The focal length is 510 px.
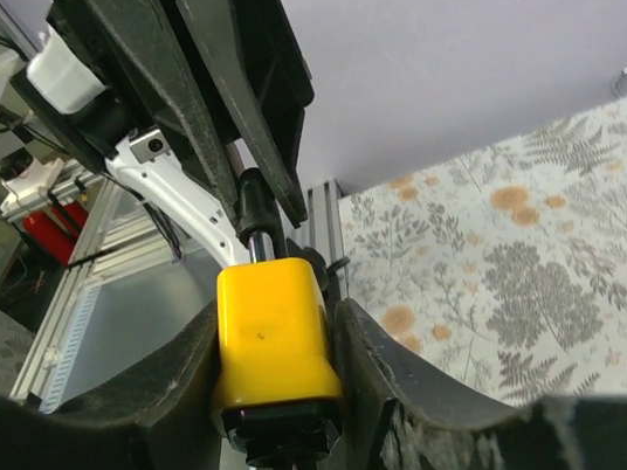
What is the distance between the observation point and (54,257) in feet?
8.812

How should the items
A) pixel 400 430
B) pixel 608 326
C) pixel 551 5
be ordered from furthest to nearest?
pixel 551 5 > pixel 608 326 > pixel 400 430

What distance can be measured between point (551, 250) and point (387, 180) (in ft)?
1.078

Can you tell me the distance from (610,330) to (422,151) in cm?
41.4

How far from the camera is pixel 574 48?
0.716 metres

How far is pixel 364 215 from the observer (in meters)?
0.749

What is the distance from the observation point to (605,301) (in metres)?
0.511

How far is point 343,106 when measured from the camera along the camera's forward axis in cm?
76.3

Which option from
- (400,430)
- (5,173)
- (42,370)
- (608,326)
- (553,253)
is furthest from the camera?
(5,173)

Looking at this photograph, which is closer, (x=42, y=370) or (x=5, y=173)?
(x=42, y=370)

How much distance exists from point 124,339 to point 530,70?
724mm

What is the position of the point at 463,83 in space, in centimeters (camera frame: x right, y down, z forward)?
(21.6, -21.9, 74.5)

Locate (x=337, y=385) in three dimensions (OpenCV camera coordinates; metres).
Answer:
(0.005, 0.031, 0.103)

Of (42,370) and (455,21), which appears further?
(42,370)

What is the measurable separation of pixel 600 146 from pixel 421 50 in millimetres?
263

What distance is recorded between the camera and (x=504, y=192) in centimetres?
66.8

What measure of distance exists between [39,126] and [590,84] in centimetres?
80.6

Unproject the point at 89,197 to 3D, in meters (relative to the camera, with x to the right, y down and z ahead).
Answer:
(-0.590, -0.100, 1.302)

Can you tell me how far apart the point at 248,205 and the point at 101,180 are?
49.40 inches

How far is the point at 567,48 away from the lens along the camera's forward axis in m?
0.716

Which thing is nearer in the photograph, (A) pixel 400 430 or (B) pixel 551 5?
(A) pixel 400 430

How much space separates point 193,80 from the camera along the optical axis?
0.145 m

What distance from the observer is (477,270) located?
0.599 m
